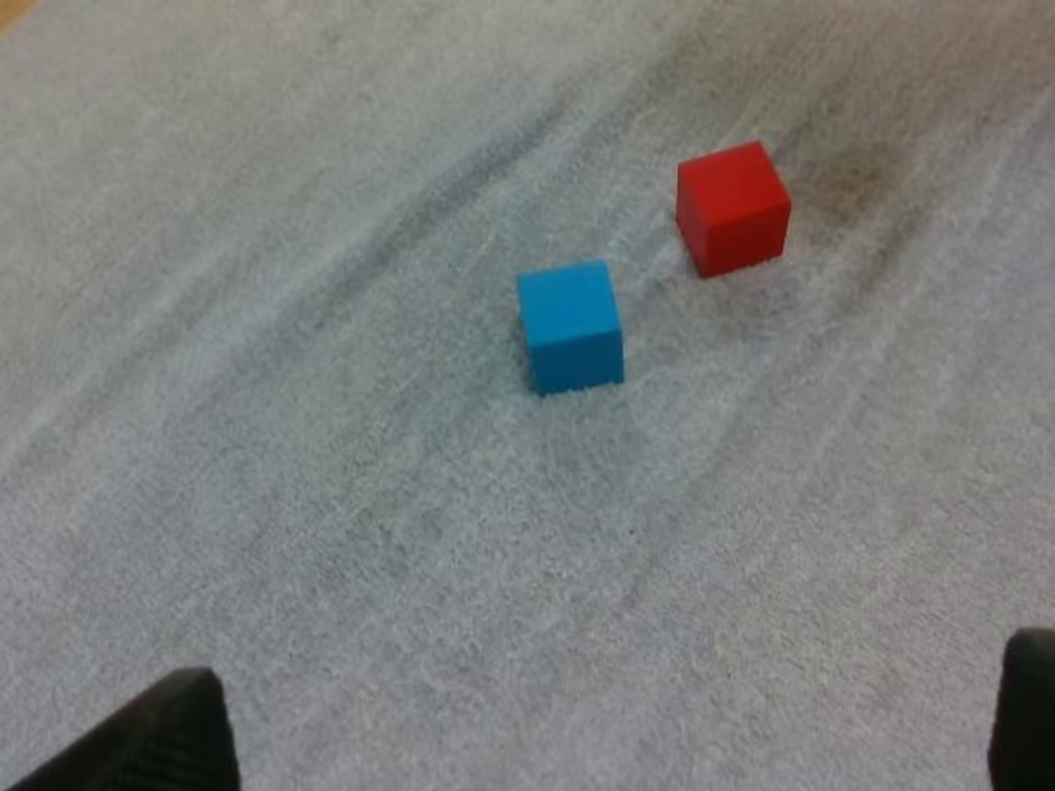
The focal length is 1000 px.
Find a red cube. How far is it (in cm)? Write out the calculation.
Location: (734, 205)
Edges: (716, 152), (749, 265)
Size in pixels = sqrt((749 - 716)**2 + (265 - 152)**2) = 118 px
True size ~ 4.8 cm
Depth = focal length * true size / size in pixels = 1000 * 4.8 / 118 = 40.7 cm
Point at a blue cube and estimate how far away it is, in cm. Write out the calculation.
Location: (572, 327)
Edges: (562, 267), (581, 390)
Size in pixels = sqrt((581 - 562)**2 + (390 - 267)**2) = 124 px
True size ~ 5.0 cm
Depth = focal length * true size / size in pixels = 1000 * 5.0 / 124 = 40.3 cm
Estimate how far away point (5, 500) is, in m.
0.424
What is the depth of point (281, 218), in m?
0.473
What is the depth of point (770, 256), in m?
0.424
